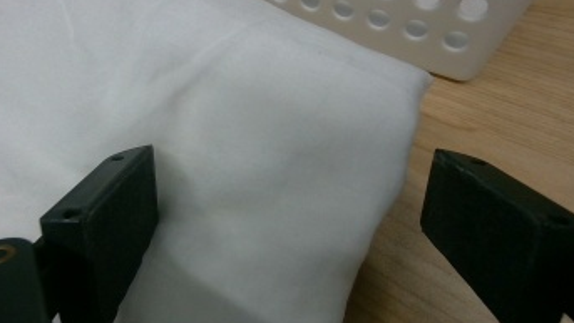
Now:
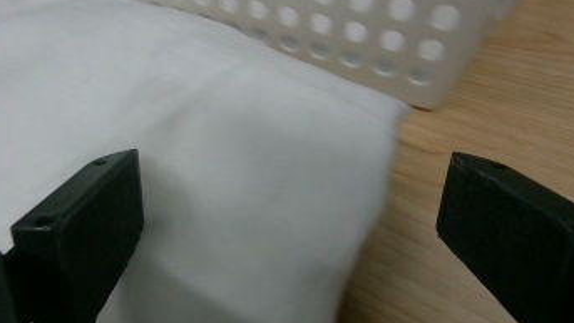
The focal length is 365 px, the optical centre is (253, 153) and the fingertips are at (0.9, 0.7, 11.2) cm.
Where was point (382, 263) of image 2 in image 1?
[400, 245]
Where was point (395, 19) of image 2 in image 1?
out of view
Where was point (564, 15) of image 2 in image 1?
out of view
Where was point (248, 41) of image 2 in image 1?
[256, 1]
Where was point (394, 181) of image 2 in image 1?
[416, 158]
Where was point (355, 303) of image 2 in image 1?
[370, 288]
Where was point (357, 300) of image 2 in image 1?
[372, 284]
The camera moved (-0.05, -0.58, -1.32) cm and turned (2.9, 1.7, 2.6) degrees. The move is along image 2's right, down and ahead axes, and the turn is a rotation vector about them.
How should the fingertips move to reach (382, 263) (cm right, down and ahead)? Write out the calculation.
Same point in image 1: (400, 245)
Lens distortion: small
Corrected for the turn = (400, 245) rotated by (-2.9, -1.7, -2.6) degrees = (394, 257)
Shift in x = 394 - 382 = 12 px
Pixels from centre = 394 - 253 = 141 px
Depth = (focal length × move right - pixels from centre × move ahead) / shift = (365 × (-0.05) - 141 × (-1.32)) / 12 = (-18.25 - (-186.12)) / 12 = 167.87 / 12 = 14.0 cm
Right of the camera = (x - centre x) × depth / focal length = (382 - 253) × 14.0 / 365 = 4.9 cm
Down from the camera = (y - centre y) × depth / focal length = (263 - 153) × 14.0 / 365 = 4.2 cm
From the fingertips = (right, down, depth) - fingertips = (4.9, 4.2, 14.0) - (0.9, 0.7, 11.2) = (4.0, 3.5, 2.8) cm
Between the fingers? no
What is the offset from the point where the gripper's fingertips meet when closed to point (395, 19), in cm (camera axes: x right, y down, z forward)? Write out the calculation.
Same point in image 1: out of view, so can't triangulate
Depth ≈ 13.5 cm
Right of the camera = (x - centre x) × depth / focal length = (395 - 253) × 13.5 / 365 = 5.3 cm
Down from the camera = (y - centre y) × depth / focal length = (19 - 153) × 13.5 / 365 = -5.0 cm
From the fingertips = (right, down, depth) - fingertips = (5.3, -5.0, 13.5) - (0.9, 0.7, 11.2) = (4.4, -5.7, 2.3) cm
Between the fingers? no
